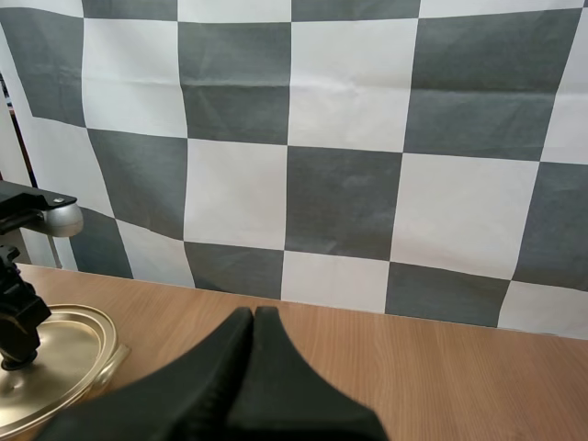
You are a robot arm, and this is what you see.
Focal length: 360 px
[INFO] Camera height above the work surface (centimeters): 34
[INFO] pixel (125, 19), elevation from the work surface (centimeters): 38
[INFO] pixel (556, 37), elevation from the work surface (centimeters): 37
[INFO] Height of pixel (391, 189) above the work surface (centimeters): 18
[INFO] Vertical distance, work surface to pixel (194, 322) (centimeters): 0
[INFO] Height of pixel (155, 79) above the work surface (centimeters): 31
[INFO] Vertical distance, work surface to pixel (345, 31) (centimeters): 37
